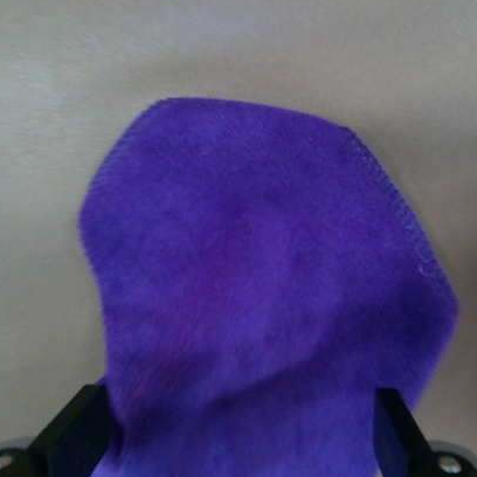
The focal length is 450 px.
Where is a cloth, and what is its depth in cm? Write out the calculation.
Position in the image: (274, 285)
Opposite edges: (101, 303), (455, 311)
Size in the image = √((455 − 101)² + (311 − 303)²) = 354 px
True size ≈ 13.6 cm
Distance from the camera = focal length × true size / size in the image = 450 × 13.6 / 354 = 17.3 cm
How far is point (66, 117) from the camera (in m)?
0.165
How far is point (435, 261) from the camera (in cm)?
17.5
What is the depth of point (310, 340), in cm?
17.6
